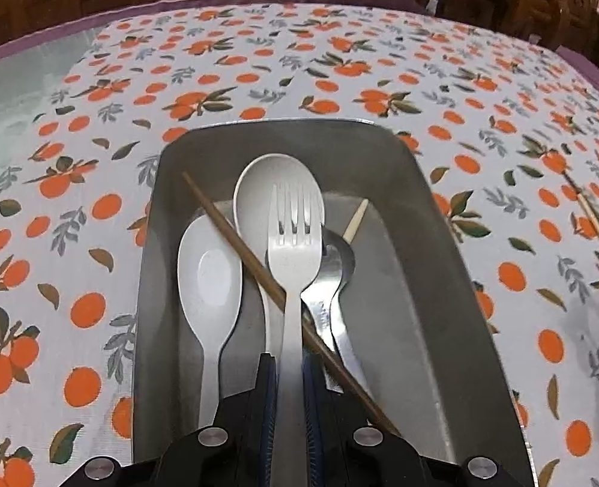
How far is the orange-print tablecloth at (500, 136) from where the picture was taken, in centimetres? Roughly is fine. 30
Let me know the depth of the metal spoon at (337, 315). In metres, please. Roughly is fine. 0.16
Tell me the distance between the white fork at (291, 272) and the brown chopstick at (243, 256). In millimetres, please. 23
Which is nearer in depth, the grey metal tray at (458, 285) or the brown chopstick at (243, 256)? grey metal tray
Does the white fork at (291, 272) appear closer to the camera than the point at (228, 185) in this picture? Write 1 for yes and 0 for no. 1
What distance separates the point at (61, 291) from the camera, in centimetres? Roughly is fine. 17
